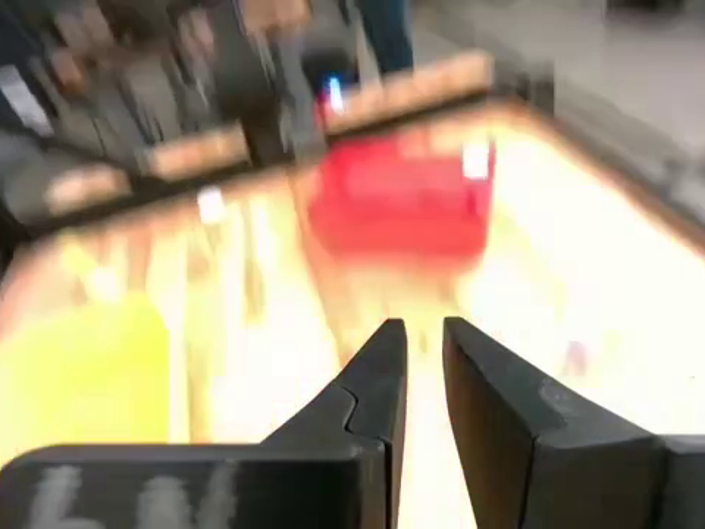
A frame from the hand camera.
**Question:** What's the camera depth reading for the surface at (439, 299) (centimetres)?
**Answer:** 43.6 cm.

**Question:** More than 90 cm between the camera and the surface at (453, 168)? True or false?
**Answer:** False.

**Question:** Depth reading at the surface at (385, 400) (centimetres)?
**Answer:** 7.0 cm.

**Question:** Which is more close to camera, the surface at (254, 300) or the surface at (638, 296)?
**Answer:** The surface at (638, 296).

**Question:** Which is closer to where the photo was taken from, the surface at (644, 44) or the surface at (25, 391)?
**Answer:** The surface at (25, 391).

**Question:** If you stretched a string from the surface at (385, 400) straight to the surface at (254, 300), how long would it be (centimetres)?
**Answer:** 43.5 cm.

